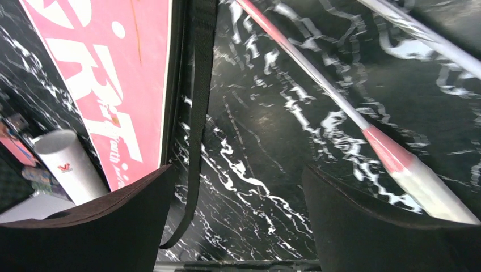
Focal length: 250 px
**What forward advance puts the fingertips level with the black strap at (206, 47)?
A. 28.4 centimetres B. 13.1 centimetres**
B.

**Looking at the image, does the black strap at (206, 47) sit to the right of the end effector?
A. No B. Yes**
A.

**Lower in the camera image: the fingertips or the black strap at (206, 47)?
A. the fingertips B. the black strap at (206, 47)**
A.

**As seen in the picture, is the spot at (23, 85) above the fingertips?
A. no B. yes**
B.

